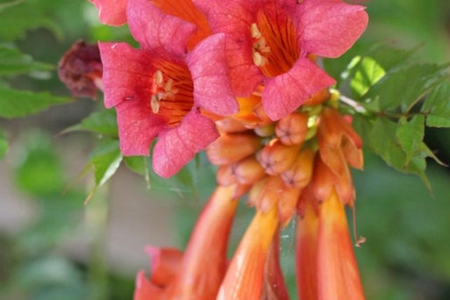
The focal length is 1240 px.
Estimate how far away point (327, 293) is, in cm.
40.5
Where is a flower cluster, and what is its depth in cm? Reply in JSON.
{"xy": [254, 110], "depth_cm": 39.9}
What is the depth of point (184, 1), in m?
0.405
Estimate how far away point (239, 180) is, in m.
0.418
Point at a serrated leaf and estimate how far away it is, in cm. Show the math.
Pixel: (406, 85)
Edge pixels: (366, 98), (449, 63)
Size in pixels = √((449 - 366)² + (98 - 63)²) = 90 px
Real size ≈ 2.9 cm
Depth = focal length · real size / size in pixels = 1240 · 2.9 / 90 = 40.0 cm
